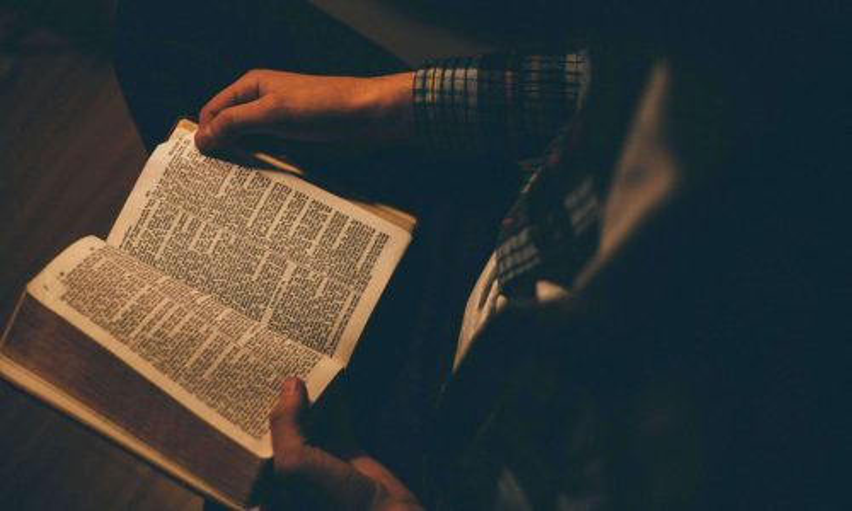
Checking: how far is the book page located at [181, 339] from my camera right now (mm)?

It's roughly 464 millimetres from the lens.

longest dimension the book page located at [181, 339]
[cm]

I make the book page located at [181, 339] about 19.0 centimetres.

